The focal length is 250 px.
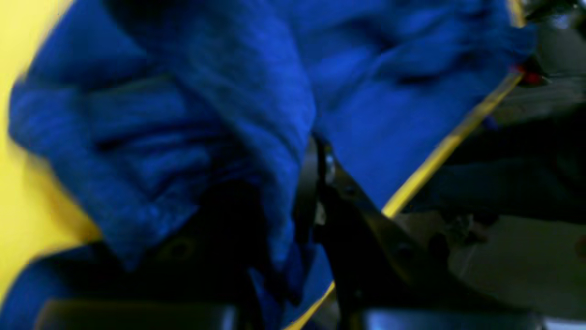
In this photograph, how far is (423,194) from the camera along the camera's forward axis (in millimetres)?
857

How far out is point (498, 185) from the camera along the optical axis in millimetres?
731

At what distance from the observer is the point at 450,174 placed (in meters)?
0.802

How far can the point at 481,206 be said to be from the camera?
30.32 inches

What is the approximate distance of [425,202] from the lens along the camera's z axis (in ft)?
2.840

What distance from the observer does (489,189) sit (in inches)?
29.17
